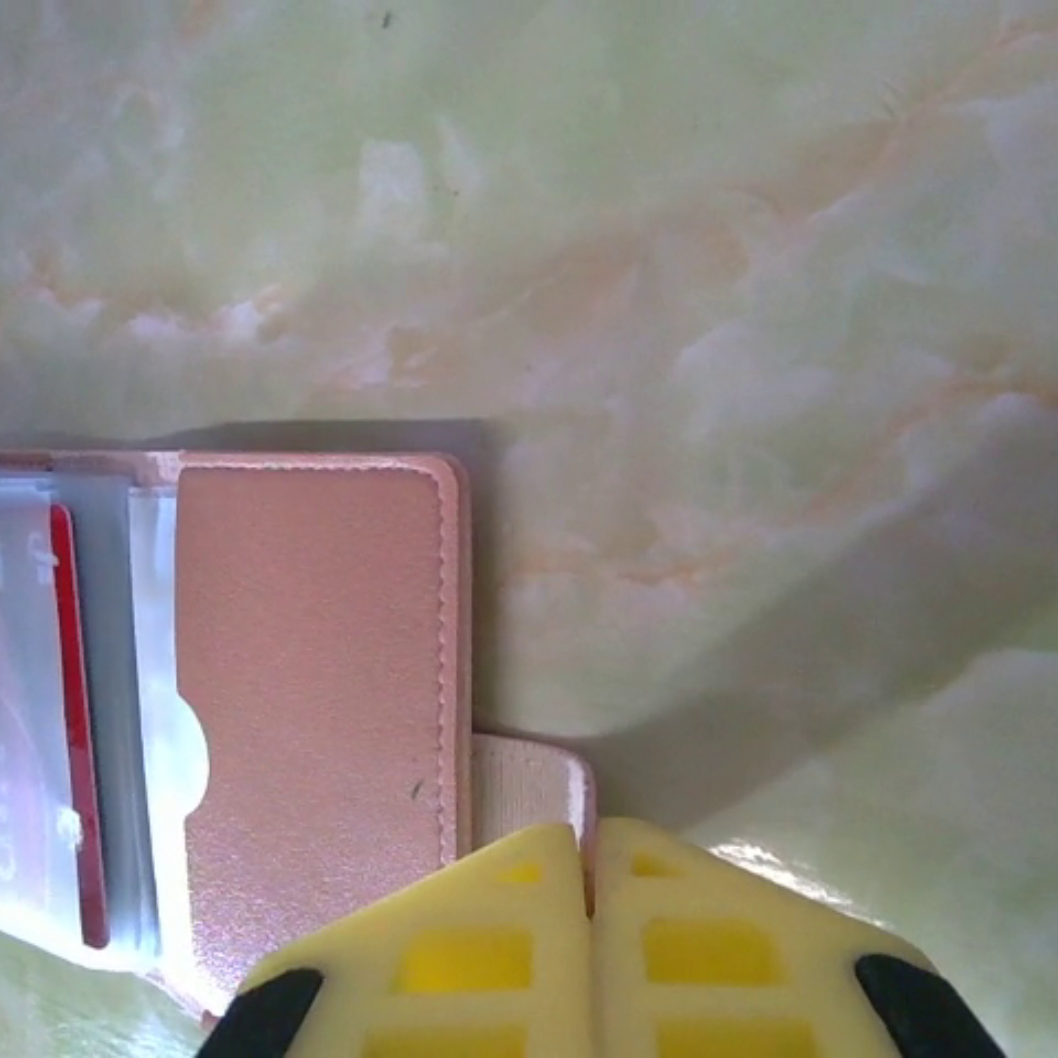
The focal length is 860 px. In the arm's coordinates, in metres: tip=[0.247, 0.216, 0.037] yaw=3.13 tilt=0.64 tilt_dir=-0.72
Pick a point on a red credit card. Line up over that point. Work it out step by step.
Red credit card: pixel (3, 649)
Spot straight below the gripper: (677, 795)
Gap right in the image ~ -0.137 m
Gap up in the image ~ 0.013 m
Image right, in the arm's axes = (cos(yaw), sin(yaw)) = (cos(3.13), sin(3.13)) = (-1.000, 0.012)
Image up, in the arm's axes = (-sin(yaw), cos(yaw)) = (-0.012, -1.000)
Move = gap right * image right + gap up * image up = -0.137 * (-1.000, 0.012) + 0.013 * (-0.012, -1.000) = (0.137, -0.015) m
Target = tip + move = (0.247, 0.216) + (0.137, -0.015) = (0.384, 0.201) m
Distance to move = sqrt(0.137**2 + (-0.015)**2) = 0.138 m
Lined up to begin with (within 0.02 m)? 0.138 >= 0.02, so no
